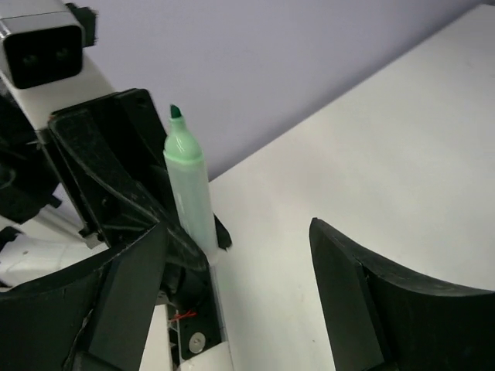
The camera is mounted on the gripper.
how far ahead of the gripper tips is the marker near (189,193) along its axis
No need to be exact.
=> 0.02 meters
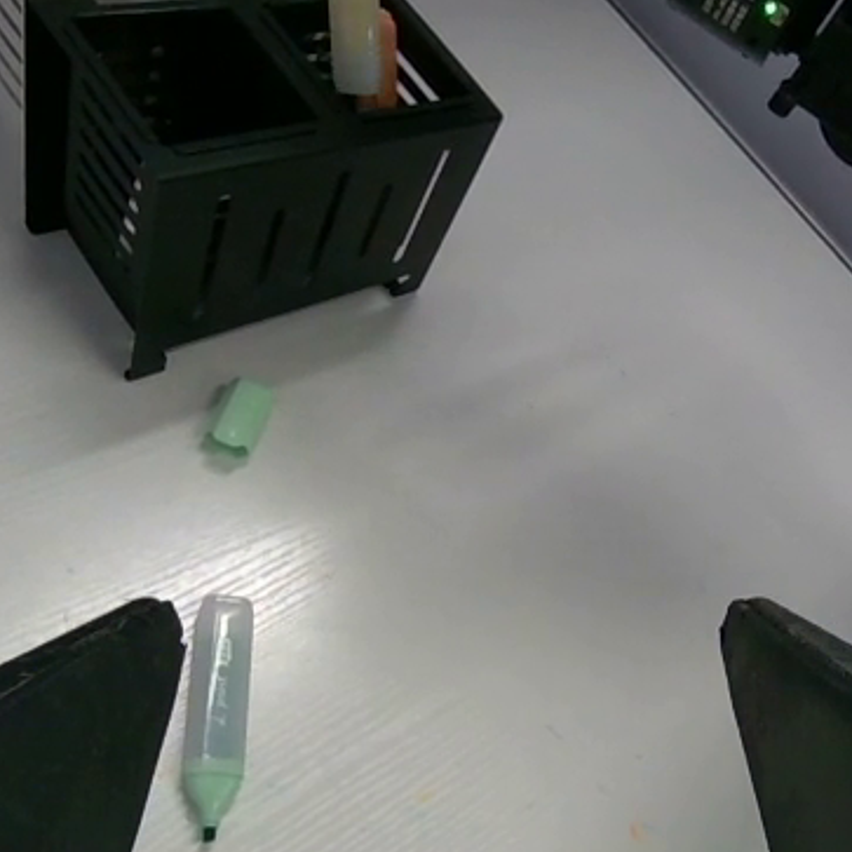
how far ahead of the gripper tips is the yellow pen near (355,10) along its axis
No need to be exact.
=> 0.35 meters
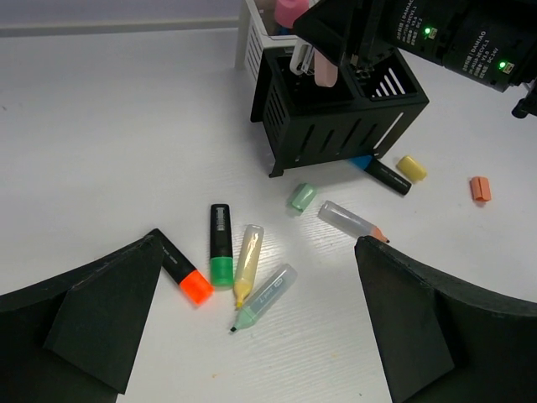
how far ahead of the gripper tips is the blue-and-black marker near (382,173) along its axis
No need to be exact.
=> 0.26 meters
